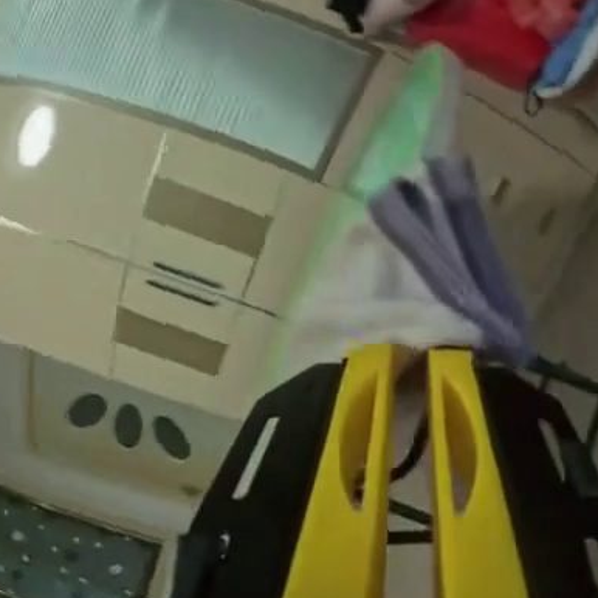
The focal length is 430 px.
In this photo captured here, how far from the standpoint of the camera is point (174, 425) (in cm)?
231.3

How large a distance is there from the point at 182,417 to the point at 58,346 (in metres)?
0.963

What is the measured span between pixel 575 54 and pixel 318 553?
92.1 centimetres

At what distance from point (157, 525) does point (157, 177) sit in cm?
211.3

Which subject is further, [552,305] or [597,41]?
[552,305]

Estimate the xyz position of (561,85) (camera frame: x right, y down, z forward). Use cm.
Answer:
(46.3, -44.3, 70.1)

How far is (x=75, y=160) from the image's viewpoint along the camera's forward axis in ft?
4.158

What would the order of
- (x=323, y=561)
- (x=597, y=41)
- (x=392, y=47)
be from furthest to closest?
(x=392, y=47) → (x=597, y=41) → (x=323, y=561)

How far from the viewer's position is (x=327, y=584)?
0.191 ft

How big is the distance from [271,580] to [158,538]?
284.7 cm

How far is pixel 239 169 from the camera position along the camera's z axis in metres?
1.260

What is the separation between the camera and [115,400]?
229.2cm

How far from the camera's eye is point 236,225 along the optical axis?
1316 millimetres

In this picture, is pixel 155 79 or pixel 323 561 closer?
pixel 323 561

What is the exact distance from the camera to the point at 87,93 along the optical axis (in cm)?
120.1

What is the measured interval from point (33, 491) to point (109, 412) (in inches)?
31.30

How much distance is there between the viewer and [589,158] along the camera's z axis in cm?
108.0

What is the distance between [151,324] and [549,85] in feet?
4.260

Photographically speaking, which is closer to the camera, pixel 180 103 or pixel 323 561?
pixel 323 561

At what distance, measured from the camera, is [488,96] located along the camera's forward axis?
1074 mm

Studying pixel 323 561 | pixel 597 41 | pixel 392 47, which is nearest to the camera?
pixel 323 561

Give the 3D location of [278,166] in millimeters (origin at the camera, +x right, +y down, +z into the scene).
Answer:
(-69, -376, 1249)

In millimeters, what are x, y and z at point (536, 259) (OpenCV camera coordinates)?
(710, -150, 1202)
